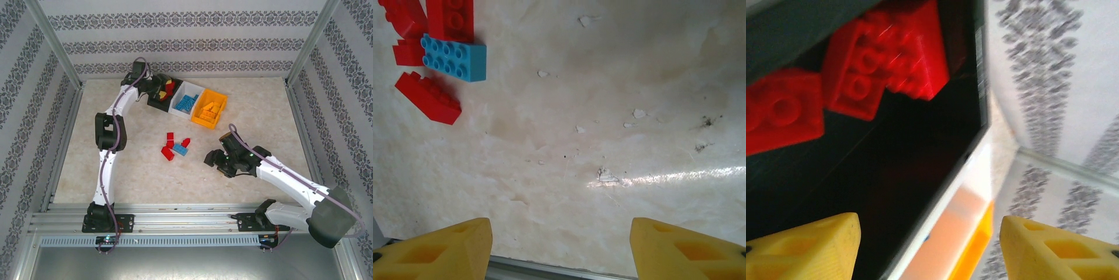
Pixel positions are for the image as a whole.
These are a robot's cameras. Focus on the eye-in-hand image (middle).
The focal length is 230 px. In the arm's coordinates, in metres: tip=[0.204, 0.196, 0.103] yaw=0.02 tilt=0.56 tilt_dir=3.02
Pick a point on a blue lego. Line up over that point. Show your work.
Blue lego: pixel (453, 56)
Going straight down, the gripper lands at: (628, 149)
Offset right in the image ≈ -0.156 m
Offset up in the image ≈ 0.065 m
Image right, in the arm's axes = (cos(yaw), sin(yaw)) = (cos(0.02), sin(0.02)) = (1.000, 0.020)
Image up, in the arm's axes = (-sin(yaw), cos(yaw)) = (-0.020, 1.000)
Move = offset right × image right + offset up × image up = -0.156 × (1.000, 0.020) + 0.065 × (-0.020, 1.000) = (-0.157, 0.062) m
New position = tip + move = (0.204, 0.196) + (-0.157, 0.062) = (0.047, 0.258) m
Length of the move = √((-0.157)² + 0.062²) = 0.169 m
Lined up before the move (within 0.02 m)? 0.169 ≥ 0.02, so no
